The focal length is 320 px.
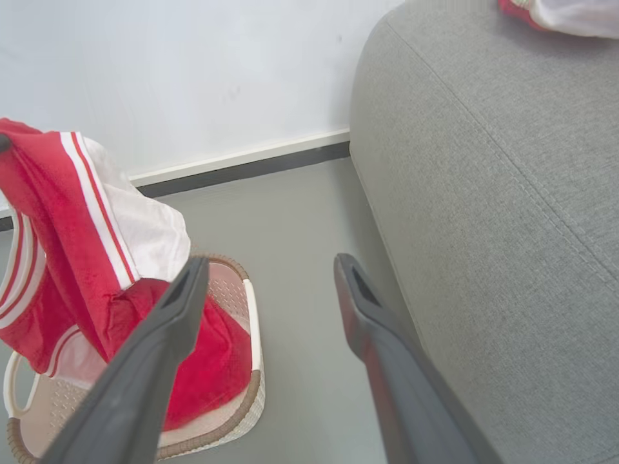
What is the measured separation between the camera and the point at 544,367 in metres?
0.20

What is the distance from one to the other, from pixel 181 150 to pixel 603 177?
0.68 m

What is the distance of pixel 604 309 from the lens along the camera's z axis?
0.602ft

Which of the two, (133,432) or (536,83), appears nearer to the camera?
(133,432)

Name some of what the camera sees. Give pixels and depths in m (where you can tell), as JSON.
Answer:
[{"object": "basket", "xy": [246, 386]}, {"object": "grey seat", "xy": [513, 193], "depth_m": 0.239}]

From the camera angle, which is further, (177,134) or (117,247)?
(177,134)

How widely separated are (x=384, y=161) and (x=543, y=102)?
18.0 cm

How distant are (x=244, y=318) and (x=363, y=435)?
23.4cm

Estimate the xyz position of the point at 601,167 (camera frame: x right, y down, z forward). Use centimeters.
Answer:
(18.6, -4.1, 21.1)

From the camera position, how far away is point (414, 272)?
362 mm

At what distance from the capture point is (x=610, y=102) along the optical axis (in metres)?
0.23

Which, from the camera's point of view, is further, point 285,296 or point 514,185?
point 285,296

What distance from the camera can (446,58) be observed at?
336 mm

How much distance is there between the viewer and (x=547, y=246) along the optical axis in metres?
0.21

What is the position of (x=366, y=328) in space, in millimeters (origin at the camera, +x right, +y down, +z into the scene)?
(15, 25, 83)

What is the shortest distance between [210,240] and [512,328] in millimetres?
562

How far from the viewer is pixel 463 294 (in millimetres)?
270

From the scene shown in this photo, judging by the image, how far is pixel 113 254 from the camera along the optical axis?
0.625 feet
